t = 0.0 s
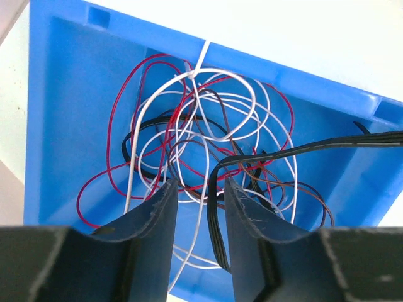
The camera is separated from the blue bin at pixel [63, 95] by 5.6 inches.
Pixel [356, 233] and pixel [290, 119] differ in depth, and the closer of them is pixel [356, 233].
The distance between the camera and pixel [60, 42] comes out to 5.0 inches.
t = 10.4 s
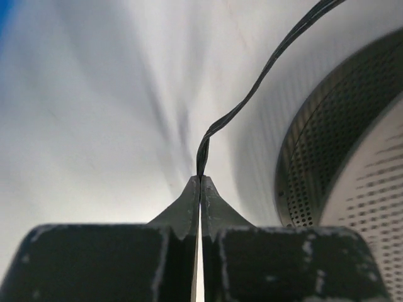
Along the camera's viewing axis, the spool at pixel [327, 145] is 6.5 inches out.
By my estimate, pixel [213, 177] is 6.8 inches from the camera.
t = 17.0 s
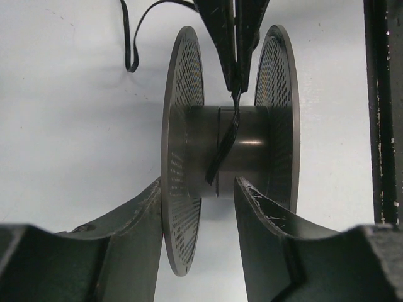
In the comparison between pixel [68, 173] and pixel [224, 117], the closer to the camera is pixel [224, 117].
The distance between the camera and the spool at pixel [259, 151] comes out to 7.3 inches.
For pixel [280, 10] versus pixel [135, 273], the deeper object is pixel [280, 10].
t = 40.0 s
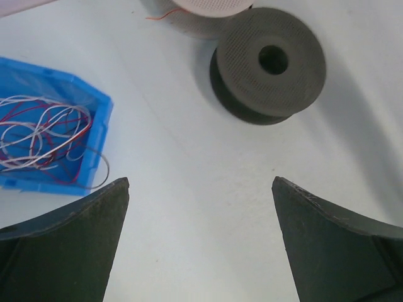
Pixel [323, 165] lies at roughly 18.8 inches from the camera.
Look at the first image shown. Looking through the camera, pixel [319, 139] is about 8.4 inches away.
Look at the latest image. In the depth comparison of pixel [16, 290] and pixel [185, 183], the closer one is pixel [16, 290].
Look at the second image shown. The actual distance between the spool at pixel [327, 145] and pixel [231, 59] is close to 3.4 inches.
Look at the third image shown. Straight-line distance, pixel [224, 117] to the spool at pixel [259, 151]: 1.5 inches.
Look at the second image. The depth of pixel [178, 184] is 6.9 inches.
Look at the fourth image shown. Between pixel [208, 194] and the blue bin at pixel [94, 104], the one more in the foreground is the blue bin at pixel [94, 104].
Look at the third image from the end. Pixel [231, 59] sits 5.8 inches from the camera.
